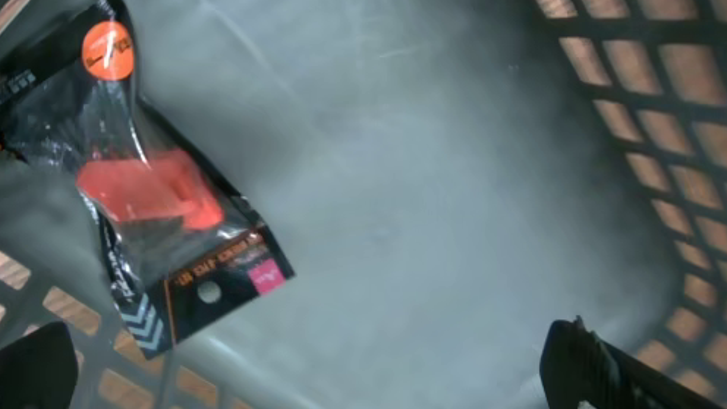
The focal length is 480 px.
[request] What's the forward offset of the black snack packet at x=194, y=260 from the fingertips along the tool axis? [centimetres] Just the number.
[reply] 11.3
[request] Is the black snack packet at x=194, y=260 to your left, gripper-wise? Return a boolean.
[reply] True
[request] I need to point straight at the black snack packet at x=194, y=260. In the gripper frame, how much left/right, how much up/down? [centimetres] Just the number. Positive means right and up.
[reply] [-5.4, -5.9]
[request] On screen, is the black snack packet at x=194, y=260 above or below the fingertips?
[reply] Above
